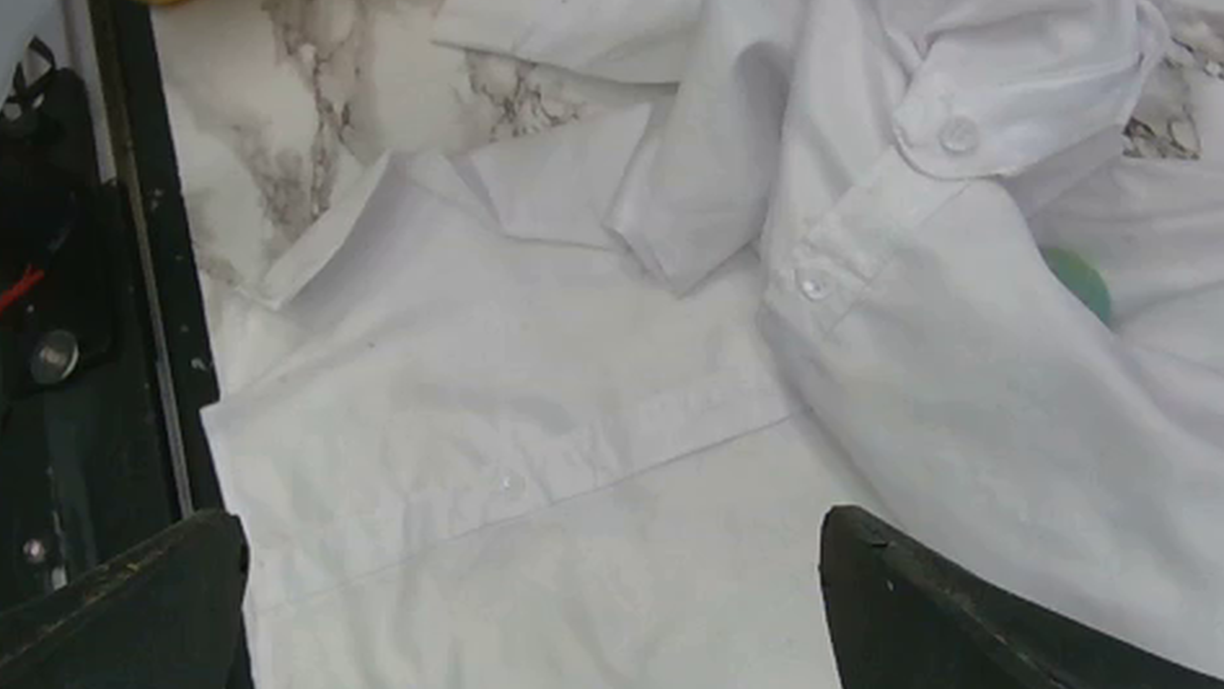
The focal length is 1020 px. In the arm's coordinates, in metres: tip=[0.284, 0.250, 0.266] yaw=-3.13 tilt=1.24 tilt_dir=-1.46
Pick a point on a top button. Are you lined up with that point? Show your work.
Top button: pixel (961, 135)
Spot straight below the gripper: (753, 674)
Error right in the image ≈ 0.088 m
Error up in the image ≈ 0.151 m
Image right, in the arm's axes = (cos(yaw), sin(yaw)) = (cos(-3.13), sin(-3.13)) = (-1.000, -0.012)
Image up, in the arm's axes = (-sin(yaw), cos(yaw)) = (0.012, -1.000)
Move = error right * image right + error up * image up = 0.088 * (-1.000, -0.012) + 0.151 * (0.012, -1.000) = (-0.086, -0.152) m
Target = tip + move = (0.284, 0.250) + (-0.086, -0.152) = (0.198, 0.098) m
Distance to move = sqrt((-0.086)^2 + (-0.152)^2) = 0.175 m
Lined up (within 0.02 m)? 0.175 >= 0.02, so no
